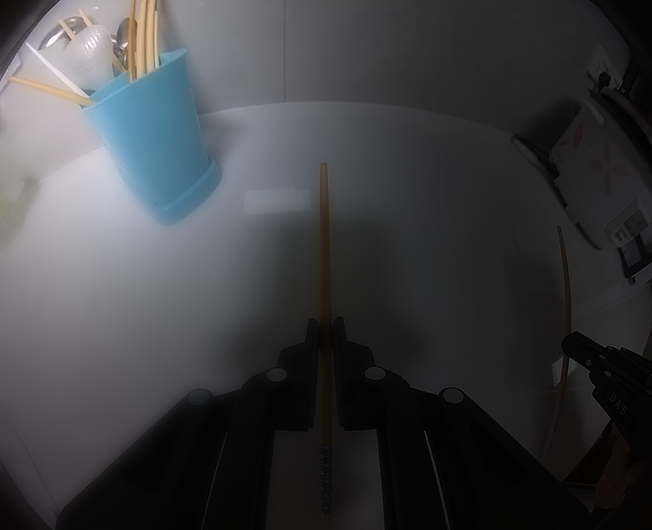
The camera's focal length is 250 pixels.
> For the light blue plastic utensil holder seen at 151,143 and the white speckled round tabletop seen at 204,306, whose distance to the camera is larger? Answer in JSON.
{"answer": "white speckled round tabletop"}
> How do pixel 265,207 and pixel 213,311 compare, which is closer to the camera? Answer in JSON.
{"answer": "pixel 213,311"}
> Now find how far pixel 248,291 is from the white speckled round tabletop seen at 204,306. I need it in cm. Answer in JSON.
{"answer_cm": 3.6}
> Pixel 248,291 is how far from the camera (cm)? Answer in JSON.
{"answer_cm": 17.8}
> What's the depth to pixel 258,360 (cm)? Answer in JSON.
{"answer_cm": 15.9}
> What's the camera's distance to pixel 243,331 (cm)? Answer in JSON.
{"answer_cm": 16.6}
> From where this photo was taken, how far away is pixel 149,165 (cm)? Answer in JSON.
{"answer_cm": 14.1}
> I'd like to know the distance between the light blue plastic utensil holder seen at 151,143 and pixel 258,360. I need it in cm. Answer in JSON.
{"answer_cm": 16.9}
